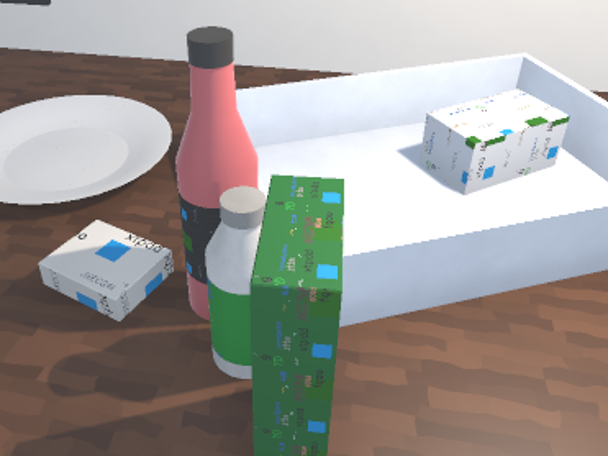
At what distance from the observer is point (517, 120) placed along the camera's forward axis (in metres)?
0.660

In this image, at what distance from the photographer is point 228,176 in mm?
423

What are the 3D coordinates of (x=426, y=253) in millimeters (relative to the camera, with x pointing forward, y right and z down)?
(490, 94, 19)

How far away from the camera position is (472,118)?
0.660 m

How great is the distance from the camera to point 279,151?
2.358ft

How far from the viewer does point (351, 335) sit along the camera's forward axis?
1.648 ft

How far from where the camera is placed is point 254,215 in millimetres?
389

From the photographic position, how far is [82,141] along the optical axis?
2.369 feet

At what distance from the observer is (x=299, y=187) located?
1.109 feet

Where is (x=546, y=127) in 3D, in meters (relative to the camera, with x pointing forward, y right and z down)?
(0.663, 0.250, -0.105)

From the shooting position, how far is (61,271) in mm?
509
